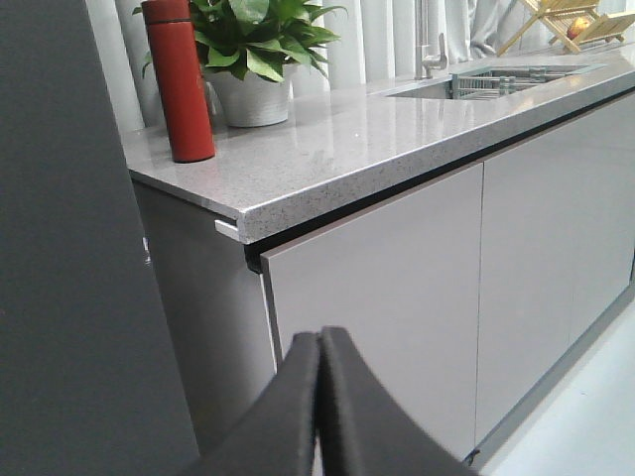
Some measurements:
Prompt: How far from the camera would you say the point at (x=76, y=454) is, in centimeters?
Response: ~47.4 centimeters.

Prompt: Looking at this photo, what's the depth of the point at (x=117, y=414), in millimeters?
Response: ~492 millimeters.

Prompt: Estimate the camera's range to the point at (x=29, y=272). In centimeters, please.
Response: ~40.8 centimeters.

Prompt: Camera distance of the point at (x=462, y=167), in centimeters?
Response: ~85.4 centimeters.

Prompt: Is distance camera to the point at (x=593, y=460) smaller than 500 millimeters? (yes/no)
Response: No.

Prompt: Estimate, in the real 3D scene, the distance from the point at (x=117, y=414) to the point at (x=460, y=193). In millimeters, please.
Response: ~627 millimeters.

